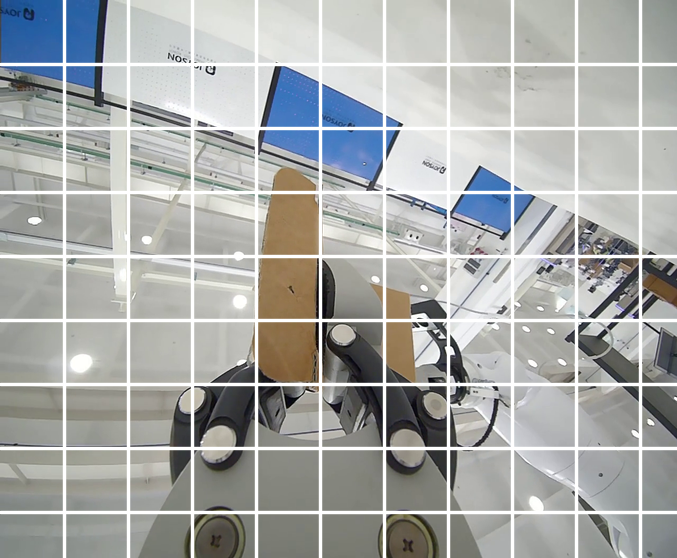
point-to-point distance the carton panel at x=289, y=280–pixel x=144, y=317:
4.23 m.
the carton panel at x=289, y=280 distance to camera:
0.09 m.
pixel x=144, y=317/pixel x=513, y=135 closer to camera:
Pixel x=513, y=135.
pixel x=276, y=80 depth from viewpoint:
1.95 m.
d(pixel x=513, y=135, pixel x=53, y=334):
4.56 m.
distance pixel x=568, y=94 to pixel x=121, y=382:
4.11 m.
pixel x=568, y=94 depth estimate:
0.11 m.
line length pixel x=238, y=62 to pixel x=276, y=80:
0.29 m.
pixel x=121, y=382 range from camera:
2.98 m.
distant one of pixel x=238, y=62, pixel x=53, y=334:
Pixel x=53, y=334.
